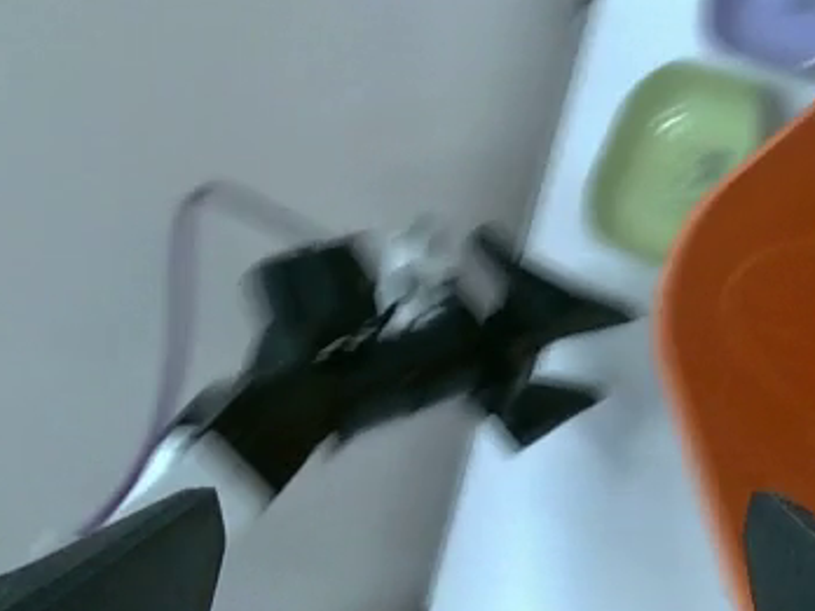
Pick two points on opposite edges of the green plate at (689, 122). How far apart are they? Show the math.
Physical size ≈ 15.4 cm
Edge pixels: (600, 232), (731, 73)
Apparent size = √((731 - 600)² + (232 - 73)²) = 206 px
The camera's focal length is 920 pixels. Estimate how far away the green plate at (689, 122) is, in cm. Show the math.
Distance from the camera = focal length · physical size / apparent size = 920 · 15.4 / 206 = 68.8 cm
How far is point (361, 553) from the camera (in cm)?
85.6
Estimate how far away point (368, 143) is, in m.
0.784
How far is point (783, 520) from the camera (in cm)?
12.9
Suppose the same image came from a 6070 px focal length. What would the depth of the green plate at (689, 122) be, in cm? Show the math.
Distance from the camera = focal length · physical size / apparent size = 6070 · 15.4 / 206 = 453.8 cm
